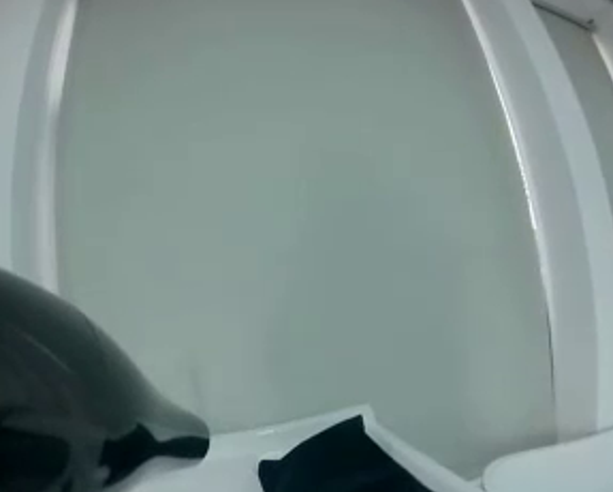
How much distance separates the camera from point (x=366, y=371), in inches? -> 32.8 in
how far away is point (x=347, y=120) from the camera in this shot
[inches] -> 40.5 in
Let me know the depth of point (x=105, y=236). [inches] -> 31.4 in
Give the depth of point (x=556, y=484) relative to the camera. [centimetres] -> 59.0 cm
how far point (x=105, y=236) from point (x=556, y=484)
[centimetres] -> 140.7 cm
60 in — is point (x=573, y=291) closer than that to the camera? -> yes
